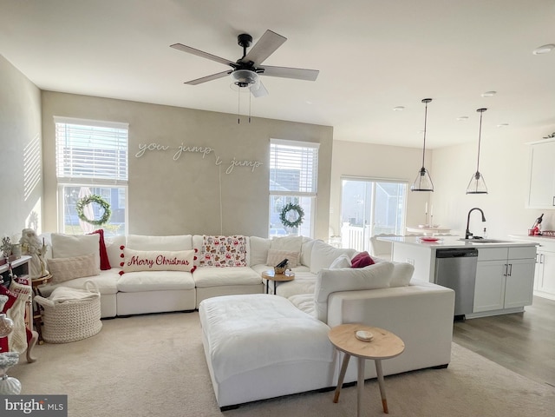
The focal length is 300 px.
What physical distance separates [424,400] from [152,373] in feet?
6.79

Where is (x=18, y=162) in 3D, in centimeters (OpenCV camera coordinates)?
(-292, -51, 332)

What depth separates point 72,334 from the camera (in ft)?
9.31

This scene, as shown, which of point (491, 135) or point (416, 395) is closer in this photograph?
point (416, 395)

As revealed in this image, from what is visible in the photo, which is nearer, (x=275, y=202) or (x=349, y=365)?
(x=349, y=365)

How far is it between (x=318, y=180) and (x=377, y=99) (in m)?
1.81

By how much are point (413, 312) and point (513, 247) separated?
2443mm

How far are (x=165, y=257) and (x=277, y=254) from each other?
1534 millimetres

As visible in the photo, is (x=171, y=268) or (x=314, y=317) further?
(x=171, y=268)

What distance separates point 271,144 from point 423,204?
4.53 metres

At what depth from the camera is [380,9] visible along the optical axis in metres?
2.08

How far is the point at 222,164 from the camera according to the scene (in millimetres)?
4785

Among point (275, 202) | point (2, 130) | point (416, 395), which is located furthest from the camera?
point (275, 202)

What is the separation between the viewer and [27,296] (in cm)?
243

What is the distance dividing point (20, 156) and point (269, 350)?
3551 millimetres

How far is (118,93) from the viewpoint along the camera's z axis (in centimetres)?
397

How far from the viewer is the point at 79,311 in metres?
2.87

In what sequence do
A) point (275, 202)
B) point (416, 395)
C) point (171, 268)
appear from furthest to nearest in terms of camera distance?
point (275, 202) → point (171, 268) → point (416, 395)

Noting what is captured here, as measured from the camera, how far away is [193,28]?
239 cm

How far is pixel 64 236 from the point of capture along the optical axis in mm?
3605

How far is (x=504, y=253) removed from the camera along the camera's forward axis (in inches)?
147

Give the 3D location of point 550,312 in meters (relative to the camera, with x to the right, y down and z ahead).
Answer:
(3.69, 1.40, 4.00)

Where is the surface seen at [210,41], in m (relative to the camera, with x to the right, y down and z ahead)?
(-0.59, -1.46, 2.58)
